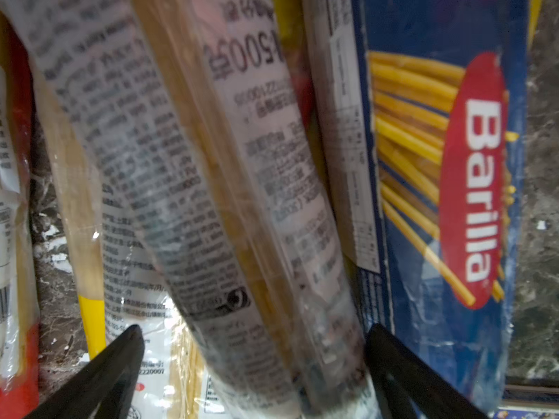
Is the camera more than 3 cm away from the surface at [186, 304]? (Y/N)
Y

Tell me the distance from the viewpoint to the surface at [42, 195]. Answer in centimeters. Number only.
12.3

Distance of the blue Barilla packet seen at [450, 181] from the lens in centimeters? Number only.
8.3

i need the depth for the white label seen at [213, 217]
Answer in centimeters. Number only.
6.2

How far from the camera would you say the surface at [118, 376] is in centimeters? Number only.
7.3

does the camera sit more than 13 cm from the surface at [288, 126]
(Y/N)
N

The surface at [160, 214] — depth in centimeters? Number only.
6.1

